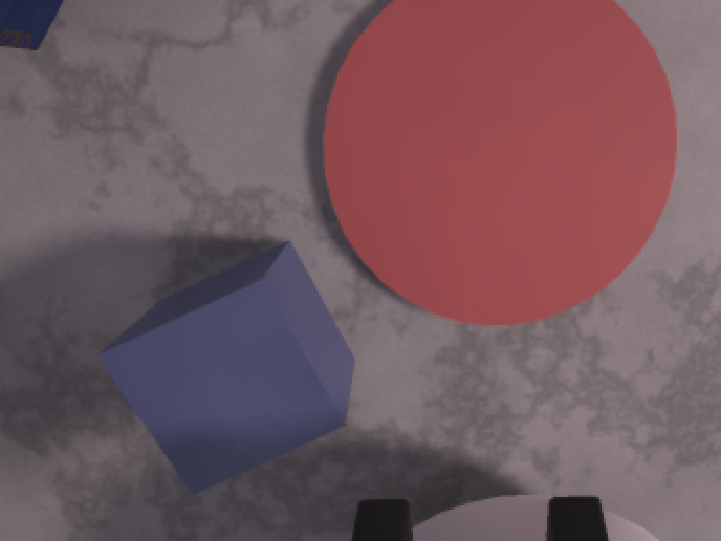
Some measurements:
Prompt: Of the coaster @ (499, 143) and the spot at (673, 495), is the latter farther from the camera? (Y/N)
Response: Y

Prompt: How far away from the viewer does the spot at (11, 76) sit? Use cm.
Response: approximately 17.4 centimetres

Prompt: What depth does the camera see the spot at (585, 391) at? Use cm.
Response: approximately 18.9 centimetres

Prompt: Has the cube @ (235, 368) got more than 23 centimetres of space between it and the camera? (Y/N)
Response: N

Prompt: What is the distance between the camera and the spot at (399, 227)? Use cm.
Response: approximately 17.5 centimetres

Prompt: i need the depth for the spot at (581, 152)
Use cm.
Response: approximately 16.6 centimetres

Prompt: What is the depth value of the spot at (652, 105)? Use cm.
Response: approximately 16.2 centimetres

